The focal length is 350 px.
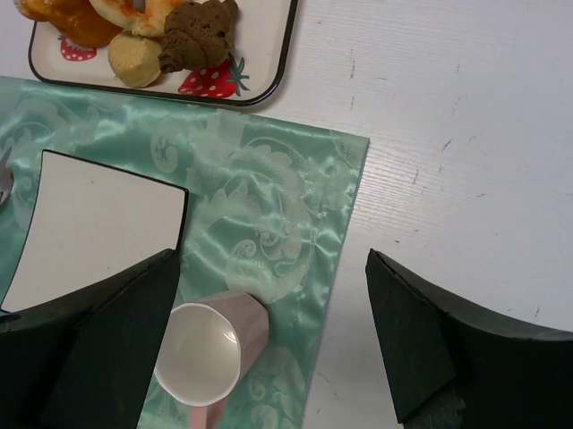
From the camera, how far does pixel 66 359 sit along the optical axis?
6.9 centimetres

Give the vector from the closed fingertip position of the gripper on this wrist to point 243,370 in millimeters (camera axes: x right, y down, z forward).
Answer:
(-29, 104, 130)

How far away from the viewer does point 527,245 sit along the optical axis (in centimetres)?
32.9

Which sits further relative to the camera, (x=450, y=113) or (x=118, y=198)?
(x=118, y=198)

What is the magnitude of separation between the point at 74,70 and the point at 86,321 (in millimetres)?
502

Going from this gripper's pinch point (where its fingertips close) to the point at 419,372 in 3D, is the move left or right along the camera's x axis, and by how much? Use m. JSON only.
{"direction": "right", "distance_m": 0.043}

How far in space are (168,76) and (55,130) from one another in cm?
17.5

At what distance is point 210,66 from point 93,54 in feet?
0.611

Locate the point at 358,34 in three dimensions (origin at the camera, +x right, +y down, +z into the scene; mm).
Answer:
(78, -202, 378)

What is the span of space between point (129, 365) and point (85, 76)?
1.559 ft

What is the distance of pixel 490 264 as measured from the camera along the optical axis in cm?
33.6

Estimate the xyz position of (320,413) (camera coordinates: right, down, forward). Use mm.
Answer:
(35, 203, 364)

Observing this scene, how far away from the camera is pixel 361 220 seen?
36.6 cm

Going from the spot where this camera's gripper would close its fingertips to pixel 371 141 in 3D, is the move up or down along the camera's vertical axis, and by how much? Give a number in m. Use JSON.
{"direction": "up", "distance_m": 0.099}

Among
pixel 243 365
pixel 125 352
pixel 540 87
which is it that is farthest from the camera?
pixel 540 87

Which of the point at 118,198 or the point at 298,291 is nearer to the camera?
the point at 298,291

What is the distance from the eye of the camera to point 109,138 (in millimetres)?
436

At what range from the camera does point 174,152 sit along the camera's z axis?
0.415m

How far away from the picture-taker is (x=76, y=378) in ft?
0.239

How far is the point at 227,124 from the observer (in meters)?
0.400

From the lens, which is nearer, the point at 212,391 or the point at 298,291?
the point at 212,391

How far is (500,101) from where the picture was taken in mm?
341

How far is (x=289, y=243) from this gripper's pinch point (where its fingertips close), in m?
0.229

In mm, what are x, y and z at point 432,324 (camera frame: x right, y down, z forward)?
(37, 27, 89)

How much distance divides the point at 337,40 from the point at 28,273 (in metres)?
0.475

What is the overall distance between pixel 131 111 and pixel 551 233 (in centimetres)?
47.5

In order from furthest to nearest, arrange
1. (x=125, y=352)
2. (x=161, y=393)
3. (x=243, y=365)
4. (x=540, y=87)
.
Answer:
(x=161, y=393)
(x=540, y=87)
(x=243, y=365)
(x=125, y=352)
